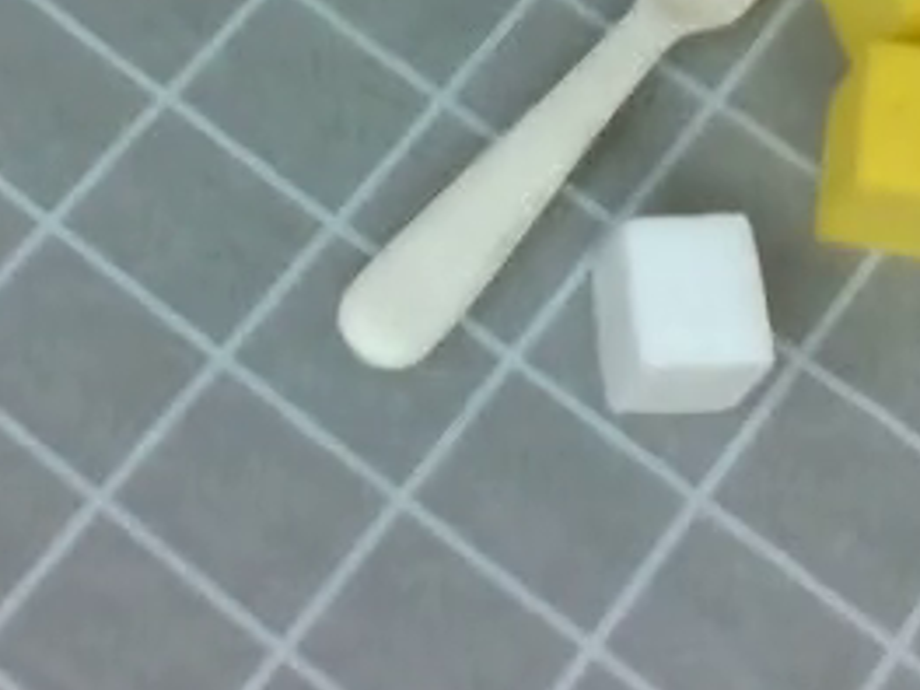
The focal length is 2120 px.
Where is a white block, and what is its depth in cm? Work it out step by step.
Location: (683, 330)
Edge pixels: (596, 318), (767, 311)
Apparent size = √((767 - 596)² + (318 - 311)²) = 171 px
Physical size ≈ 3.6 cm
Distance from the camera = focal length · physical size / apparent size = 2120 · 3.6 / 171 = 44.6 cm
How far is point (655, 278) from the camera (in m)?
0.418
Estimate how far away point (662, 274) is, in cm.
41.8
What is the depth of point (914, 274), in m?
0.462
